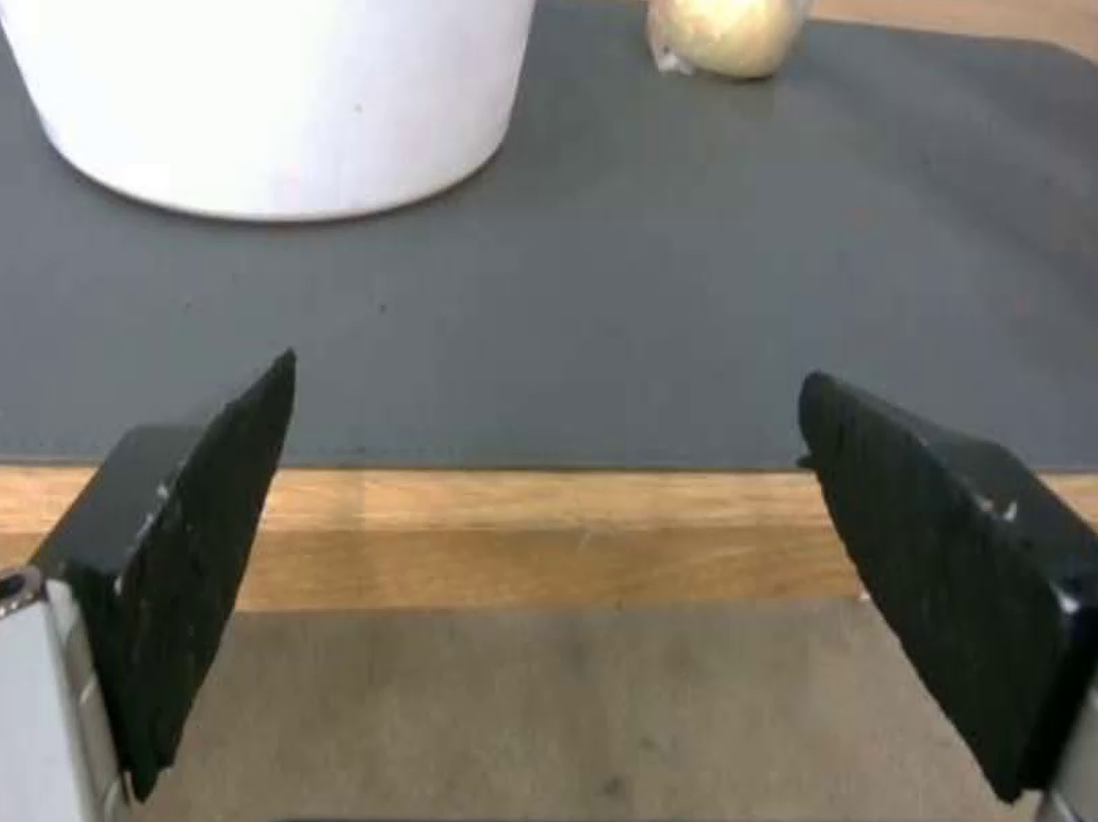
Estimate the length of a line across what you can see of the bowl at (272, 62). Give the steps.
Real size ≈ 17.1 cm
Edge pixels: (15, 62), (523, 62)
Apparent size = 523 - 15 = 508 px
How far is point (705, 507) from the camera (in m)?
0.16
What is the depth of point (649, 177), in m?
0.28
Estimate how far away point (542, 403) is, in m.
0.18
